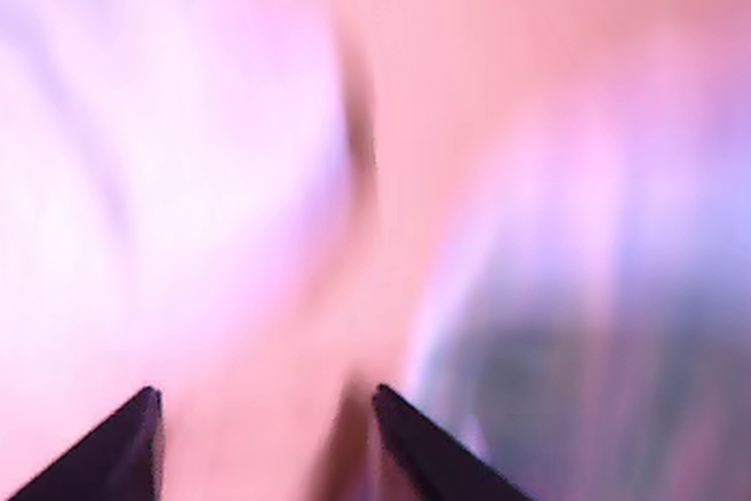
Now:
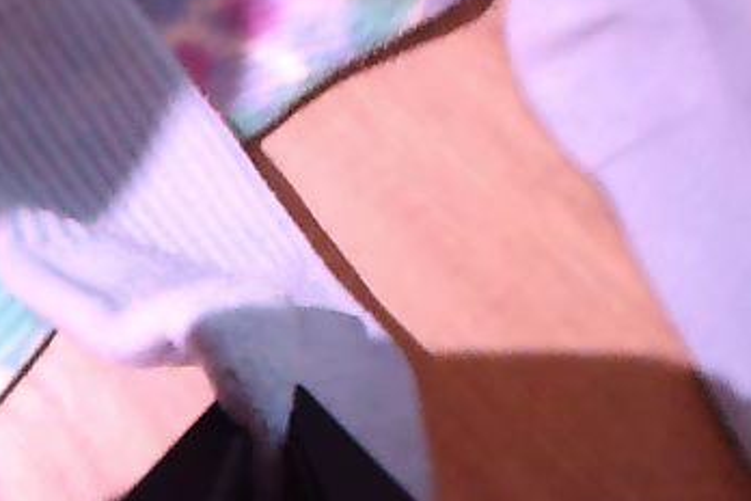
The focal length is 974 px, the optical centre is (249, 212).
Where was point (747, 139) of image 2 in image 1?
out of view
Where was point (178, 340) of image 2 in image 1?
moved
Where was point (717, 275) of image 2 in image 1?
out of view
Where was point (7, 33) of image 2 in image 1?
out of view
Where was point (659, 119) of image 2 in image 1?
out of view
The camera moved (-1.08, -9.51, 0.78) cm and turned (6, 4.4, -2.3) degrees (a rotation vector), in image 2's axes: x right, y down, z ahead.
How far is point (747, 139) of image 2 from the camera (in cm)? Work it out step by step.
Match in image 1: out of view, so can't triangulate
Estimated depth ≈ 24.3 cm
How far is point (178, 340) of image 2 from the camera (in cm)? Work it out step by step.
Match in image 1: it moved, so can't triangulate
Estimated depth ≈ 11.8 cm
